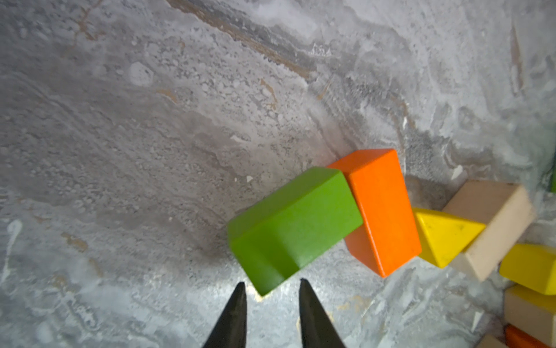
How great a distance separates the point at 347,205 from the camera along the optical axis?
3.67 inches

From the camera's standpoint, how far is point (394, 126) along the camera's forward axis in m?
0.128

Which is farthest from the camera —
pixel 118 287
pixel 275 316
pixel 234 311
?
pixel 275 316

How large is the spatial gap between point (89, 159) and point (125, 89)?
34 millimetres

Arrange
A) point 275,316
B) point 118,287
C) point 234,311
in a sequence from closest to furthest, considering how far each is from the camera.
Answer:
1. point 234,311
2. point 118,287
3. point 275,316

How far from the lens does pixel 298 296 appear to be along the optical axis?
124mm

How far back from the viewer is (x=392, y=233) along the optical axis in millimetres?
102

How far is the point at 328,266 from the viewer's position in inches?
5.01

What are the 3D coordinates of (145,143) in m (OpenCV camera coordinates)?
(-0.061, -0.016, 0.094)

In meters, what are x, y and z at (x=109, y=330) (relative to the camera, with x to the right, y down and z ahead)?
(-0.084, 0.073, 0.099)

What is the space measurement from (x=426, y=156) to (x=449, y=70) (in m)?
0.056

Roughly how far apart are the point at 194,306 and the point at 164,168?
73 mm

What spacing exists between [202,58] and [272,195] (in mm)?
74

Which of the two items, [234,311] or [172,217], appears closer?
[234,311]

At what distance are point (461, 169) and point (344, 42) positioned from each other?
127mm

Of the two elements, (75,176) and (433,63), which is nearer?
(75,176)

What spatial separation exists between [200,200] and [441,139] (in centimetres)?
16.7

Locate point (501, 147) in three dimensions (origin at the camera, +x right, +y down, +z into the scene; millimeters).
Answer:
(183, -23, 155)

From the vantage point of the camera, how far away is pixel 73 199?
8.9cm

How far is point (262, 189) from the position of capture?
111 mm

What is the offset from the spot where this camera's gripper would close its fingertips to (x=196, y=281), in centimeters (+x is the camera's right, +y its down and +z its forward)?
(-4.2, 0.3, 1.2)

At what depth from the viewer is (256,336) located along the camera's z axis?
0.120 m

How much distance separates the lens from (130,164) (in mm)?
93

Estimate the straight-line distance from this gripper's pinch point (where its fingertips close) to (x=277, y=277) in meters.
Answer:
0.012

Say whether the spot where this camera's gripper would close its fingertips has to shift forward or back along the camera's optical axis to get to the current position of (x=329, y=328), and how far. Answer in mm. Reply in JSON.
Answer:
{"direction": "back", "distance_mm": 31}

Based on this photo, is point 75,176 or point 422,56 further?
point 422,56

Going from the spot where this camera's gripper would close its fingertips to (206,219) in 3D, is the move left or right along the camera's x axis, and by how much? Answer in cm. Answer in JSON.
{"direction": "left", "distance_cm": 3.6}
